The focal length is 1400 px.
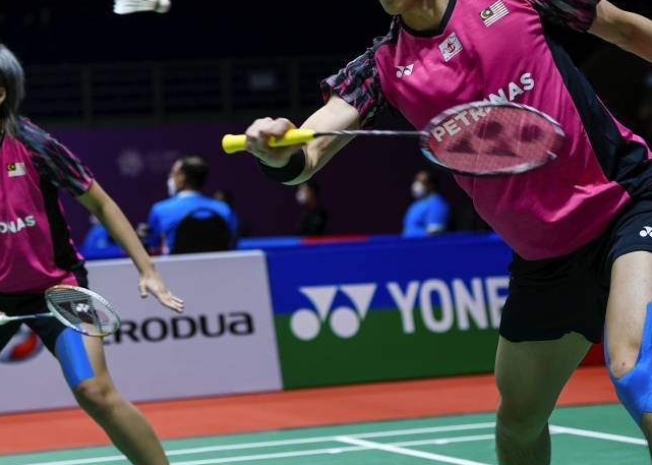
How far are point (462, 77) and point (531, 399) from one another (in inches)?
36.9

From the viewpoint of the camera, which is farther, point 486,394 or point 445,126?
point 486,394

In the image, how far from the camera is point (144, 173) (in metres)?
18.4

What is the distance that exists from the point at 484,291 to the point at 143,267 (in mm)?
5399

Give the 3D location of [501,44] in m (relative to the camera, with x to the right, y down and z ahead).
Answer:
(0.45, -0.48, 3.59)

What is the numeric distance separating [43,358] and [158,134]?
932cm

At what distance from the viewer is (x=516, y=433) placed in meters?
4.00

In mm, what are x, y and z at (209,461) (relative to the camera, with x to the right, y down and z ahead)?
(-587, 1147, 7083)

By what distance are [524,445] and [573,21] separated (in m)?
1.22

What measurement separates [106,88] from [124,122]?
123cm

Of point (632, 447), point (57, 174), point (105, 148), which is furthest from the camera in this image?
point (105, 148)

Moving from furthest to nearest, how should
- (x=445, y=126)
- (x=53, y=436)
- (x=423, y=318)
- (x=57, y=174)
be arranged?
(x=423, y=318) → (x=53, y=436) → (x=57, y=174) → (x=445, y=126)

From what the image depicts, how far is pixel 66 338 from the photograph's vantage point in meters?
5.21

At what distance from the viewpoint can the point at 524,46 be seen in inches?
141

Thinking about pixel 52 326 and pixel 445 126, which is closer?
pixel 445 126

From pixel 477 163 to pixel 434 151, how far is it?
11 cm

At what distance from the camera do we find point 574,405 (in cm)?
850

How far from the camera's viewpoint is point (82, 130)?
18.2 m

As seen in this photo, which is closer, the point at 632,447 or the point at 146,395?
the point at 632,447

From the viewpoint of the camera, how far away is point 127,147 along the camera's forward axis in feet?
60.2

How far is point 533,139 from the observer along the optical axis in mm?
3412

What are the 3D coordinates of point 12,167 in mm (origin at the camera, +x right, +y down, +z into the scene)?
(-1173, -244, 5248)

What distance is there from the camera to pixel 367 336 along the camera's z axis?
995 centimetres
